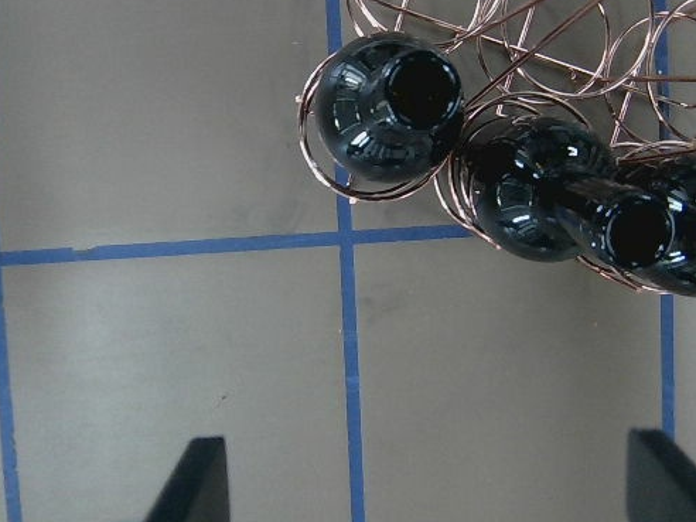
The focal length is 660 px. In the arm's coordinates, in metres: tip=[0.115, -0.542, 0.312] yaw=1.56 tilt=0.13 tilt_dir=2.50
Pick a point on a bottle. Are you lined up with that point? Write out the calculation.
Bottle: pixel (388, 106)
Spot straight below the gripper: (359, 284)
Error right in the picture: about -0.001 m
Error up in the picture: about 0.090 m
Picture right, in the arm's axes = (cos(yaw), sin(yaw)) = (cos(1.56), sin(1.56)) = (0.011, 1.000)
Picture up, in the arm's axes = (-sin(yaw), cos(yaw)) = (-1.000, 0.011)
Move = error right * picture right + error up * picture up = -0.001 * (0.011, 1.000) + 0.090 * (-1.000, 0.011) = (-0.090, 0.000) m
Target = tip + move = (0.115, -0.542) + (-0.090, 0.000) = (0.025, -0.542) m
Length of the move = sqrt((-0.090)^2 + 0.000^2) = 0.090 m
Lined up (within 0.02 m)? 0.090 >= 0.02, so no
